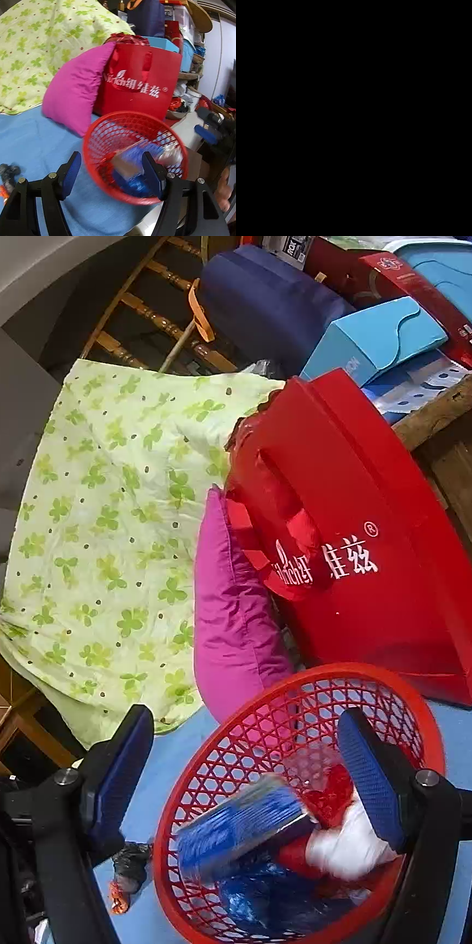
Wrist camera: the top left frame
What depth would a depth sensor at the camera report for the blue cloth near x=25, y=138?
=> About 35.4 cm.
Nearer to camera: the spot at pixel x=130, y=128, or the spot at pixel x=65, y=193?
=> The spot at pixel x=65, y=193.
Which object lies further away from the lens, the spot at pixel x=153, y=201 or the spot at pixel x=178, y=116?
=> The spot at pixel x=178, y=116.
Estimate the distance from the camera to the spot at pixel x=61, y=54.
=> About 62.8 cm.
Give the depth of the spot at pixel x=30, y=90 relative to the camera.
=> About 65.3 cm.
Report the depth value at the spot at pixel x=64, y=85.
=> About 38.5 cm.
